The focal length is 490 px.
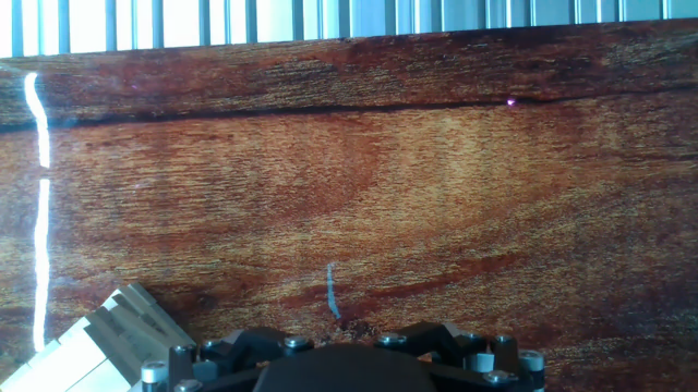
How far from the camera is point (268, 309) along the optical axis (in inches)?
16.76

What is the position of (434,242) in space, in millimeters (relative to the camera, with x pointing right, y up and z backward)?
(72, -44, -428)

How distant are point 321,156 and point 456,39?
15.5 centimetres

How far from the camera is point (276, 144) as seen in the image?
1.397 feet

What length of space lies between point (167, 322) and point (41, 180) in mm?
163

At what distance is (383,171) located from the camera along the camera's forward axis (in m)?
0.43

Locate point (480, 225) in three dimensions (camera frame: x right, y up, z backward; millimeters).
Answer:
(111, -30, -428)

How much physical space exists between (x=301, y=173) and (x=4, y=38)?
279mm

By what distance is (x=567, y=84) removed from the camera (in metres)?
0.43

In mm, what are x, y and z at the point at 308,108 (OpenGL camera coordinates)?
(-38, 73, -426)

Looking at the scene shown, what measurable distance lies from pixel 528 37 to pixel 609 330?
264mm

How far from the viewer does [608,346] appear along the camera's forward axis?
16.85 inches

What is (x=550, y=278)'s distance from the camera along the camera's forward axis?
0.43 meters

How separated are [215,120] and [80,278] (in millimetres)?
177

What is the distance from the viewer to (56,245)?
422 mm

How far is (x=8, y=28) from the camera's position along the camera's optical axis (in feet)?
1.38

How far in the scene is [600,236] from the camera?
0.43m

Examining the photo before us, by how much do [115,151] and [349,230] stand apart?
211mm
